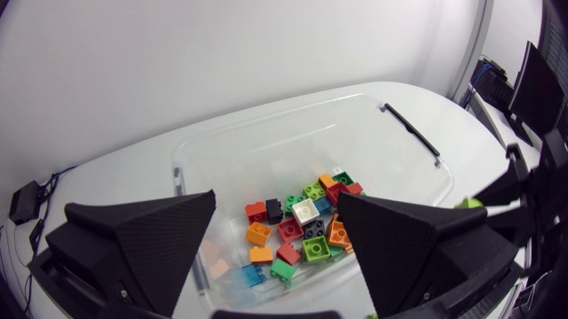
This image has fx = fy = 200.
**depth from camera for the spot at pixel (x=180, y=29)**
approximately 33.3 cm

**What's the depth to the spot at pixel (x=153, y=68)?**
approximately 36.1 cm

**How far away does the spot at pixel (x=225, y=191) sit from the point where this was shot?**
approximately 26.6 cm

